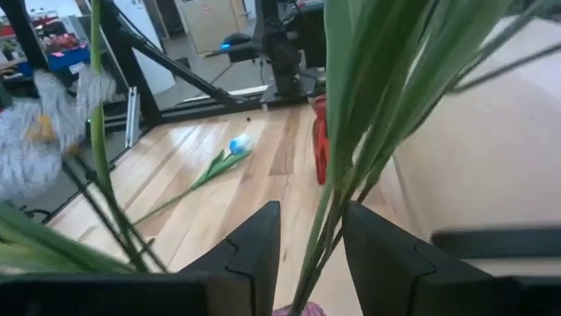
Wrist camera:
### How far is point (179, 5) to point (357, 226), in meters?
5.599 m

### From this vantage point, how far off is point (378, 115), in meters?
0.096 m

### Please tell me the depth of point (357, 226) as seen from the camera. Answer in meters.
0.088 m

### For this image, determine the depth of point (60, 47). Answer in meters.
3.074 m

